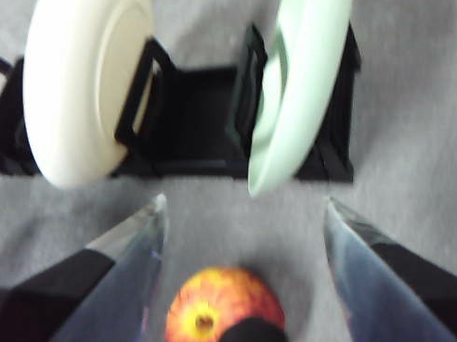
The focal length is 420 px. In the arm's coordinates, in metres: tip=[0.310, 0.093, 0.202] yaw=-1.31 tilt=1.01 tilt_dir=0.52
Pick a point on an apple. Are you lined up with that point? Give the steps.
Apple: at (220, 311)
Going straight down, the gripper lands at: (345, 315)
Offset right in the image: about -0.064 m
Offset up in the image: about -0.005 m
Image right, in the arm's axes = (cos(yaw), sin(yaw)) = (cos(-1.31), sin(-1.31)) = (0.258, -0.966)
Image up, in the arm's axes = (-sin(yaw), cos(yaw)) = (0.966, 0.258)
Move = offset right * image right + offset up * image up = -0.064 * (0.258, -0.966) + (-0.005) * (0.966, 0.258) = (-0.021, 0.061) m
Target = tip + move = (0.310, 0.093) + (-0.021, 0.061) = (0.289, 0.154) m
Length of the move = sqrt((-0.021)^2 + 0.061^2) = 0.065 m
Lined up (within 0.02 m)? 0.065 >= 0.02, so no
